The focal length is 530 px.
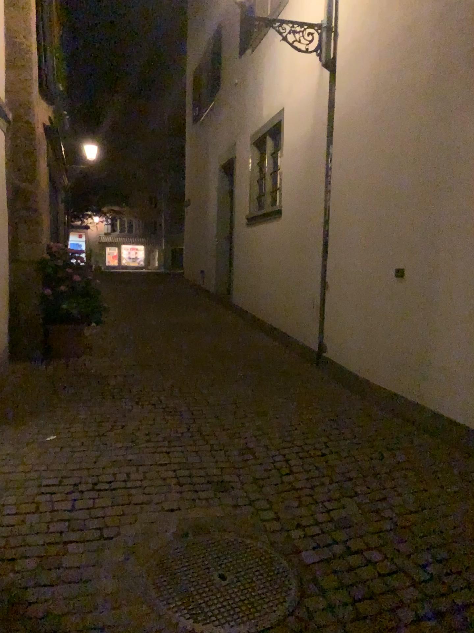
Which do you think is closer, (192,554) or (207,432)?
(192,554)

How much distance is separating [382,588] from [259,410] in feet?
7.73

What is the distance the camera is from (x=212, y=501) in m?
3.11

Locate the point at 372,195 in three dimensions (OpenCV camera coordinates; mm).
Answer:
(1219, -1016, 4688)

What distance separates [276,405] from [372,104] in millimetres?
2821

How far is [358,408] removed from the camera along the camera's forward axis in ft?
15.1

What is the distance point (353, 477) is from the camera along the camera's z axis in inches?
134

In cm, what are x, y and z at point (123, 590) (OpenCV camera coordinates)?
(-50, 124, 232)

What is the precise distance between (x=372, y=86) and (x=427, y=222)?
4.71 ft

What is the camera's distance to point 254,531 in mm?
2838

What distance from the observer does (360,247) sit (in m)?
4.89

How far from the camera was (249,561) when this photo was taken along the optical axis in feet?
8.49

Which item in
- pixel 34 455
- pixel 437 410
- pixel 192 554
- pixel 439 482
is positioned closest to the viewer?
pixel 192 554

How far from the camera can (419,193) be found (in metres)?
4.22

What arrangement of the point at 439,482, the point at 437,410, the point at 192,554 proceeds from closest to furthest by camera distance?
the point at 192,554 → the point at 439,482 → the point at 437,410

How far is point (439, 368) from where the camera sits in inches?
157

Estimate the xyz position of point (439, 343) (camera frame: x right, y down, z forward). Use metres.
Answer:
(1.54, 0.26, 3.99)

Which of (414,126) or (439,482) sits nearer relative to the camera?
(439,482)

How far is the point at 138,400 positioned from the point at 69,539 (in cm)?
219

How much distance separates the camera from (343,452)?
3.76 m

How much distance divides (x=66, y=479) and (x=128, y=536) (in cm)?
74

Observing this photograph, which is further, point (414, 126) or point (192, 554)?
point (414, 126)

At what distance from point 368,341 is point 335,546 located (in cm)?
244
